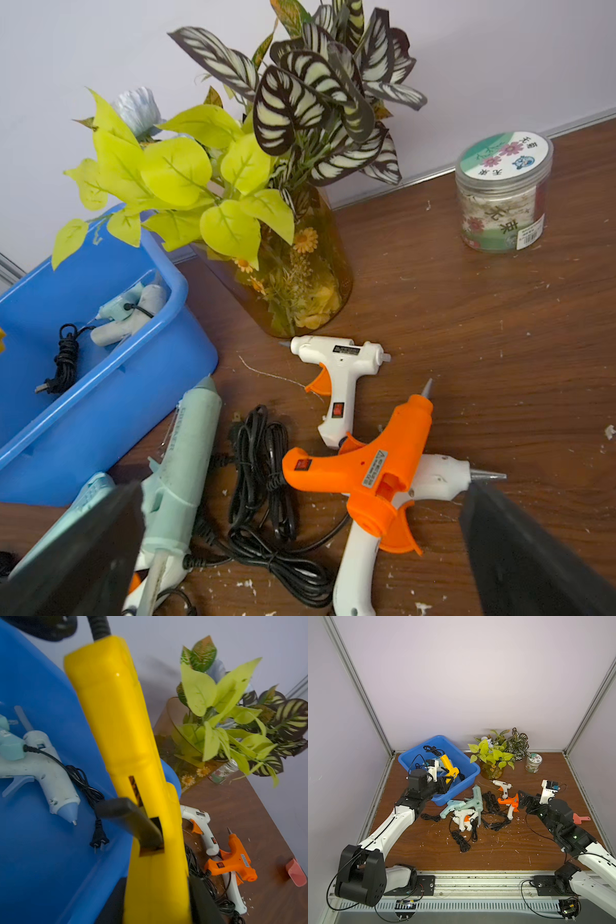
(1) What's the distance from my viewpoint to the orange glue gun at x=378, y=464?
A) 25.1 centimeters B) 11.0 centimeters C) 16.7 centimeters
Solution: A) 25.1 centimeters
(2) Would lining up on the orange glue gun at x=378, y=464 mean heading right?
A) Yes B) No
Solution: A) Yes
